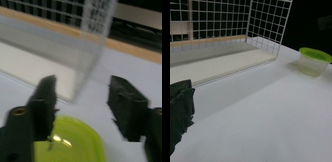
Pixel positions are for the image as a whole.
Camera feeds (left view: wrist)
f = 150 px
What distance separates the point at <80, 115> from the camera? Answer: I'd estimate 25.9 cm.
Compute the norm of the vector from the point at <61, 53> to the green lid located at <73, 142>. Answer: About 21.1 cm apart.
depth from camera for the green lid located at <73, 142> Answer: The camera is 22.1 cm from the green lid located at <73, 142>.
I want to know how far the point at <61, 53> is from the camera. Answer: Maybe 35.6 cm.
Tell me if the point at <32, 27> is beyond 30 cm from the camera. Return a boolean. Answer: true
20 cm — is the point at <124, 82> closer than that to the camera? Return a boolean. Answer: true
